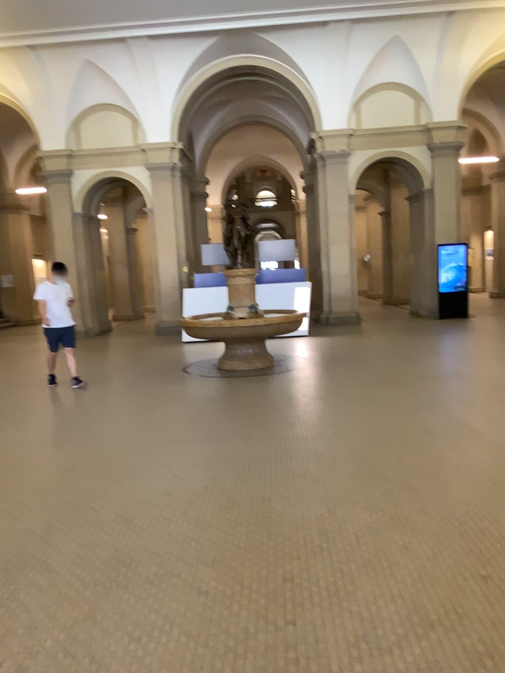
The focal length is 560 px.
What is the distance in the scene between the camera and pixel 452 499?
11.0ft

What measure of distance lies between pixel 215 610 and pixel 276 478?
151cm

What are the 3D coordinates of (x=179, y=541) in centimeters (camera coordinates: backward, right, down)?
(-304, -41, 113)

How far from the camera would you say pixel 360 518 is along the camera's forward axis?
3193 millimetres

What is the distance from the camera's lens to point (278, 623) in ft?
7.54

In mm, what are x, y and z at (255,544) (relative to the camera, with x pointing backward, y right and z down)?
(-2963, 8, 1110)

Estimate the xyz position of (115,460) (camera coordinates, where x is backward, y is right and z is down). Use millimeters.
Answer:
(-4406, -1084, 988)

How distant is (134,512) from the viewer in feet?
11.3

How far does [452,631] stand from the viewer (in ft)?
7.21

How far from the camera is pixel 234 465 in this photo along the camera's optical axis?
4.16 meters

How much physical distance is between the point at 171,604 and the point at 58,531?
44.0 inches

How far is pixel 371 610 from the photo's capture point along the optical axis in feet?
7.70

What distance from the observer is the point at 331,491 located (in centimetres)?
359

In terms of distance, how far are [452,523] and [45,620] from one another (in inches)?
82.7

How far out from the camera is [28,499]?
3758 mm
